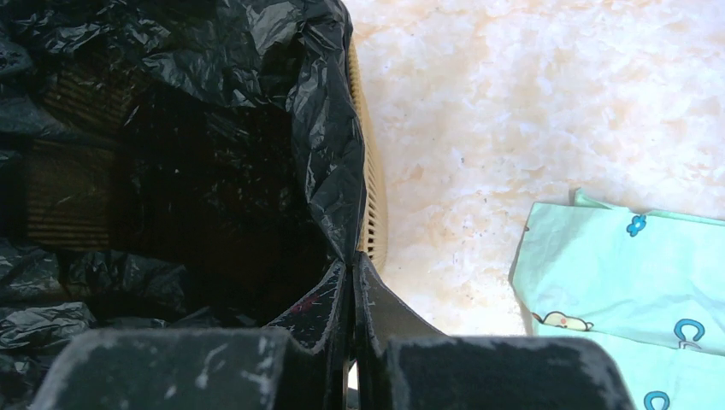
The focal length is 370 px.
* **farther of point <574, 229> and point <65, 52>:** point <574, 229>
* **depth of point <667, 277>:** 39.8 cm
* **Euclidean distance point <692, 191> to point <405, 124>:** 33.4 cm
* **nearest to cam (point <10, 215>|point <405, 124>):** point <10, 215>
